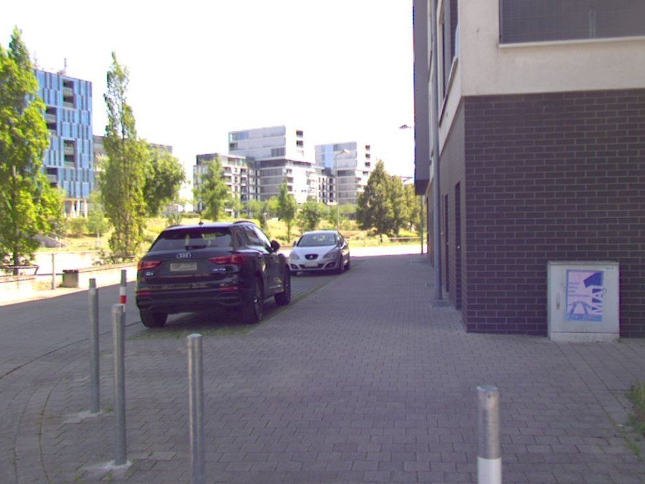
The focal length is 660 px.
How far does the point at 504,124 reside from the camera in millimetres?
8281

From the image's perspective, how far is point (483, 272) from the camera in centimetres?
832

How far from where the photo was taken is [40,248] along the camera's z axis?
744 inches

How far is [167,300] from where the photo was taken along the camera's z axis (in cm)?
961

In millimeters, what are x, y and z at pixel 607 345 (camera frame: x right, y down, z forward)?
(3307, 1157, 7572)

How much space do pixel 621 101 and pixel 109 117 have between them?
21.5 metres

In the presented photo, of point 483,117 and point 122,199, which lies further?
point 122,199

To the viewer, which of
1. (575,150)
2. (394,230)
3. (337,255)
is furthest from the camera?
(394,230)

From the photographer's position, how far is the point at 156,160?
41.0m

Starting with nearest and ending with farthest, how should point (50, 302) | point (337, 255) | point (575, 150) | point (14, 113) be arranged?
point (575, 150), point (50, 302), point (14, 113), point (337, 255)

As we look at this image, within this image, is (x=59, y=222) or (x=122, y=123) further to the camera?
(x=122, y=123)

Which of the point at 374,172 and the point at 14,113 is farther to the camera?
the point at 374,172

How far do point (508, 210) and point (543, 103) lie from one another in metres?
1.38

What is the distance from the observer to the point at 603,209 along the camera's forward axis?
807cm

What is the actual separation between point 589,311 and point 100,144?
21.9 m

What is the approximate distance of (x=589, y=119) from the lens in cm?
811

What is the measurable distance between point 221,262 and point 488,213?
380cm

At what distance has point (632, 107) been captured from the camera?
26.2 feet

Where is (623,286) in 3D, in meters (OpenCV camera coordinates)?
(3.55, 0.51, 7.69)

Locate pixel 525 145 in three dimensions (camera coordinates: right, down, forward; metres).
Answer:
(2.57, -1.18, 8.24)

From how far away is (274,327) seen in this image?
941 centimetres

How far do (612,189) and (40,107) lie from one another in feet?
55.5

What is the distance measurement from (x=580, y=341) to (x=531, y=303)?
0.79m
